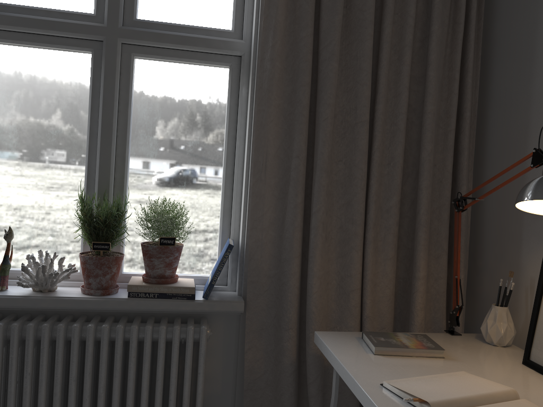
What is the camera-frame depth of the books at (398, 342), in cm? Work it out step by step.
Edges: (366, 343), (442, 347)
True span parallel to the image plane ~ 23.1 cm
Apparent span = sqrt((442 - 366)**2 + (347 - 343)**2) = 76 px
Focal length ~ 470 px
Depth = focal length * true span / apparent span = 470 * 23.1 / 76 = 142.9 cm
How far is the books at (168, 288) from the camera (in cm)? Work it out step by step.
Edges: (128, 284), (195, 286)
True span parallel to the image plane ~ 24.9 cm
Apparent span = sqrt((195 - 128)**2 + (286 - 284)**2) = 67 px
Depth = focal length * true span / apparent span = 470 * 24.9 / 67 = 174.7 cm
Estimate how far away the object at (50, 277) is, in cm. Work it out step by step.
Edges: (21, 271), (78, 271)
True span parallel to the image plane ~ 20.0 cm
Apparent span = 78 - 21 = 57 px
Depth = focal length * true span / apparent span = 470 * 20.0 / 57 = 164.9 cm
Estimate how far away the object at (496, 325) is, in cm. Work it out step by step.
Edges: (495, 304), (495, 345)
True span parallel to the image plane ~ 13.4 cm
Apparent span = 345 - 304 = 41 px
Depth = focal length * true span / apparent span = 470 * 13.4 / 41 = 153.6 cm
